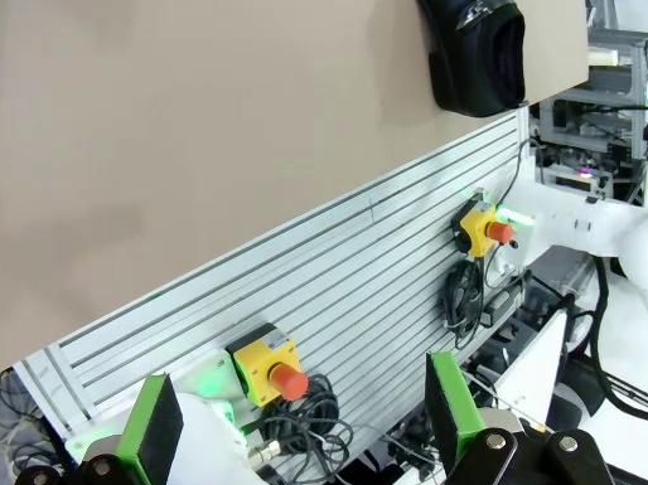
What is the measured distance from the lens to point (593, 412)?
8.138ft

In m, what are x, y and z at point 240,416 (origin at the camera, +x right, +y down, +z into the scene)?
(-0.117, 0.247, 0.611)

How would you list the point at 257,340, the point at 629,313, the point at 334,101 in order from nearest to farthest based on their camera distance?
the point at 334,101 → the point at 257,340 → the point at 629,313

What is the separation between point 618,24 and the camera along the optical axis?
11.218 ft

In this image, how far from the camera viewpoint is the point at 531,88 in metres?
0.671

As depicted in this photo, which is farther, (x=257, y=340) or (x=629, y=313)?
(x=629, y=313)

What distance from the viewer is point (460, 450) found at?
3.96 inches

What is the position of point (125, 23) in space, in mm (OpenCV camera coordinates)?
(-136, -154, 273)

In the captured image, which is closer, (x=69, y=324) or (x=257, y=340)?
(x=69, y=324)

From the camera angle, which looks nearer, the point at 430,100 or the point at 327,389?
the point at 430,100

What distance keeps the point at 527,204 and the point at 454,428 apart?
0.880m

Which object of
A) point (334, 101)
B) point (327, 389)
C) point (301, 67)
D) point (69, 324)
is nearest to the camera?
point (69, 324)

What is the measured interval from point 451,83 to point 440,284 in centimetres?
48.9

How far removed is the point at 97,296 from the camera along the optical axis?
1.030 ft

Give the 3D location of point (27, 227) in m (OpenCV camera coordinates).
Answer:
(-0.201, -0.011, 0.265)

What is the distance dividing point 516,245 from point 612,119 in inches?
82.37

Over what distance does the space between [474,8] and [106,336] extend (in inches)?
20.99

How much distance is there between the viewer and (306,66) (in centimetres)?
38.4

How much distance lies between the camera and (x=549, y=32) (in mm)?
681

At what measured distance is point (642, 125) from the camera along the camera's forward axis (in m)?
1.951

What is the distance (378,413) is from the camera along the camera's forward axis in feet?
2.863

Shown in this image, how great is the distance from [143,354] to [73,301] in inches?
8.77

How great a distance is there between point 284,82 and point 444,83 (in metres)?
0.208
